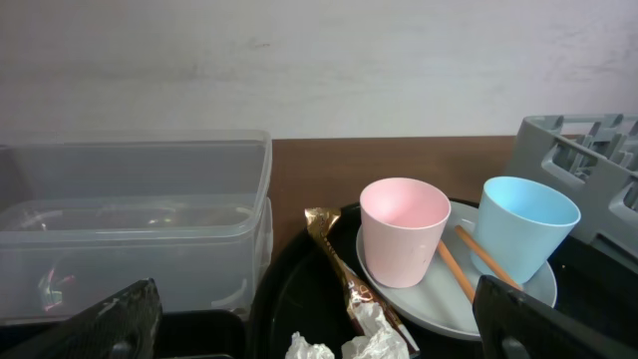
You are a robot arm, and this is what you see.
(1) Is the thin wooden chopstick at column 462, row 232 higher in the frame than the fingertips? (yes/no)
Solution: Yes
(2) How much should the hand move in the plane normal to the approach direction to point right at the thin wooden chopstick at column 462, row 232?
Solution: 0.144 m right; 0.120 m down
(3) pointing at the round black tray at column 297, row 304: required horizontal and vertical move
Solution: 0.020 m left; 0.158 m down
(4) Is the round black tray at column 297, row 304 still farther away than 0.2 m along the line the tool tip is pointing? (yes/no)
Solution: No
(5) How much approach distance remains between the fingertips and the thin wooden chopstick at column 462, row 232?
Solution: About 0.201 m
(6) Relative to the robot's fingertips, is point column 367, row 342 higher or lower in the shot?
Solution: Lower
